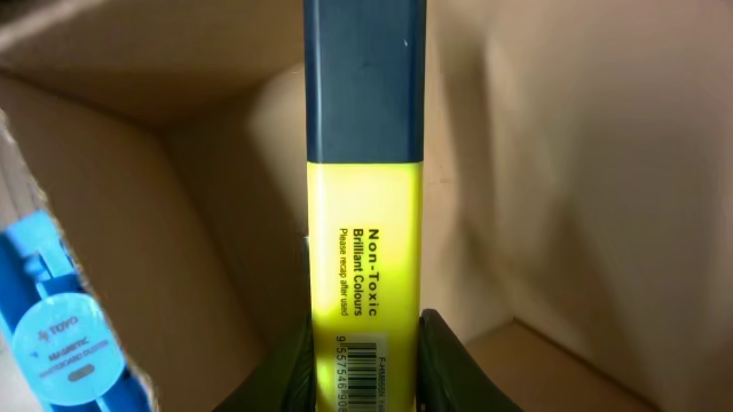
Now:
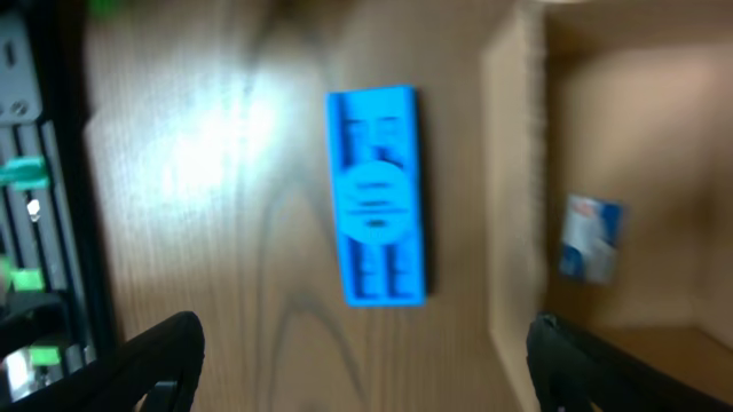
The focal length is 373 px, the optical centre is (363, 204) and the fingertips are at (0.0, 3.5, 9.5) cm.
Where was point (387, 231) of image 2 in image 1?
[97, 376]
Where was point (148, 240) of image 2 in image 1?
out of view
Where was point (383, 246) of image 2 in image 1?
[103, 396]
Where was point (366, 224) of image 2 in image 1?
[68, 379]
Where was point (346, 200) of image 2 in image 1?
[33, 360]
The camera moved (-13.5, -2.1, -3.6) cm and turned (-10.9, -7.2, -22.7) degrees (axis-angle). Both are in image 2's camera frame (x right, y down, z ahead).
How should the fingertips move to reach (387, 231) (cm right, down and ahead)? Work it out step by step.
Same point in image 1: (97, 376)
Lens distortion: small
Without the rotation = (97, 376) rotated by (10.9, 7.2, 22.7) degrees = (144, 196)
Parallax in x = 144 - 387 = -243 px
Pixels from centre = 144 - 363 = -219 px
Depth = (focal length * move right - pixels from centre * move ahead) / parallax = (373 * (-13.5) - (-219) * (-3.6)) / (-243) = (-5035.5 - 788.4) / (-243) = -5823.9 / (-243) = 24.0 cm
Right of the camera = (x - centre x) * depth / focal length = (387 - 363) * 24.0 / 373 = 1.5 cm
Down from the camera = (y - centre y) * depth / focal length = (231 - 204) * 24.0 / 373 = 1.7 cm
Offset = (right, down, depth) - fingertips = (1.5, 1.7, 24.0) - (0.0, 3.5, 9.5) = (1.5, -1.8, 14.5) cm
Between the fingers? no
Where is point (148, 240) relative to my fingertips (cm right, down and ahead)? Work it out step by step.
Same point in image 1: out of view, so can't triangulate
Estimated depth ~ 28.6 cm
Right of the camera = (x - centre x) * depth / focal length = (148 - 363) * 28.6 / 373 = -16.5 cm
Down from the camera = (y - centre y) * depth / focal length = (240 - 204) * 28.6 / 373 = 2.8 cm
Offset = (right, down, depth) - fingertips = (-16.5, 2.8, 28.6) - (0.0, 3.5, 9.5) = (-16.5, -0.7, 19.1) cm
Between the fingers? no
